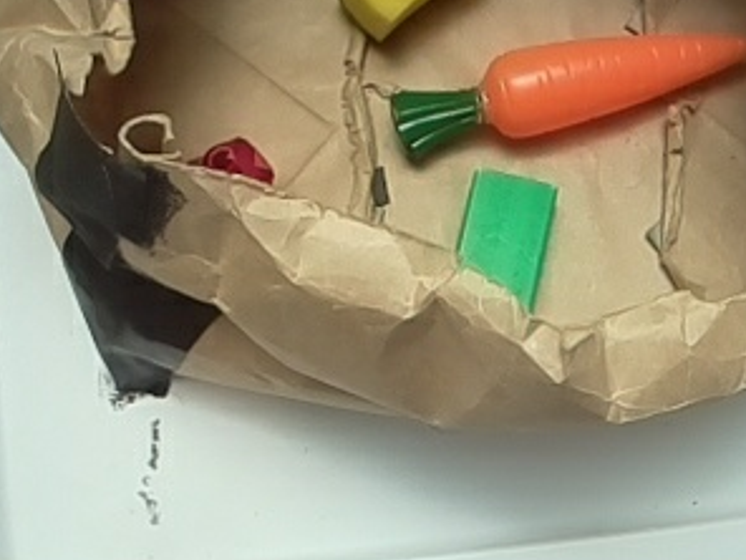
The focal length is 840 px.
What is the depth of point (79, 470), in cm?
28.6
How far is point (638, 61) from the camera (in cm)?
27.7
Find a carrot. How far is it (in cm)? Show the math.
Location: (540, 89)
Edge pixels: (566, 45), (582, 121)
Span in pixels = sqrt((582 - 566)^2 + (121 - 45)^2) = 78 px
Actual span ≈ 2.6 cm
Distance from the camera = focal length * actual span / span in pixels = 840 * 2.6 / 78 = 28.0 cm
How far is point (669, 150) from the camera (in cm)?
28.8
